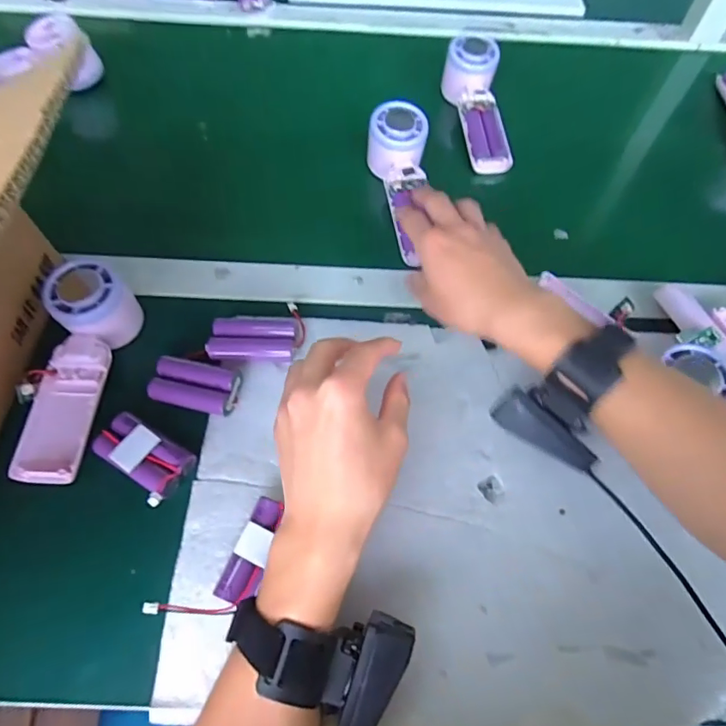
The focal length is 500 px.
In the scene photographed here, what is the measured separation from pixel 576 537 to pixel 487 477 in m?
0.071

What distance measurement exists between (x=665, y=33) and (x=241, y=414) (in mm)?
738

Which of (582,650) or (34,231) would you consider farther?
(34,231)

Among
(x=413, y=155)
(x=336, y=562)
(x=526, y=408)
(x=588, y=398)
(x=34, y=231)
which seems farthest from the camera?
(x=413, y=155)

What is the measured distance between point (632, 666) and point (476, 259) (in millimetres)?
273

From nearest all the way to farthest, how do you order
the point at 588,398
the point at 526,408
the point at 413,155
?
the point at 588,398, the point at 526,408, the point at 413,155

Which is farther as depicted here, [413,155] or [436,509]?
[413,155]

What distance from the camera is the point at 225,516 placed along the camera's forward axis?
34.2cm

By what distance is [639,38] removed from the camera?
2.139ft

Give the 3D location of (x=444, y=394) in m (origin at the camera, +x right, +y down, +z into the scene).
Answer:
(0.065, 0.025, 0.393)

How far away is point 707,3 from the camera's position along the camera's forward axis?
0.615m

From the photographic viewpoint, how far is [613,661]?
306 millimetres

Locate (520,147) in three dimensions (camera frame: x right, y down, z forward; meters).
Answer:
(0.245, -0.336, 0.774)

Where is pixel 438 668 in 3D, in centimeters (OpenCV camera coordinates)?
(4.7, 18.7, 30.4)

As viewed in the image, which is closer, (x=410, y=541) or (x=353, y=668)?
(x=353, y=668)

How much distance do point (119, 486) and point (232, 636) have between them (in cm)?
14.1

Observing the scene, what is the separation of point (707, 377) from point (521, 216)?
576 millimetres

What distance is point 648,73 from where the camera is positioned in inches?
27.22

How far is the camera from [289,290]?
44.9cm

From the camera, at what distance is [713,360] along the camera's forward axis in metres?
0.348

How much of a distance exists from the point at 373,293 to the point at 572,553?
259 millimetres

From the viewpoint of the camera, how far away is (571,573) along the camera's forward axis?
1.096 feet

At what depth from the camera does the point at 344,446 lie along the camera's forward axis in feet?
0.901
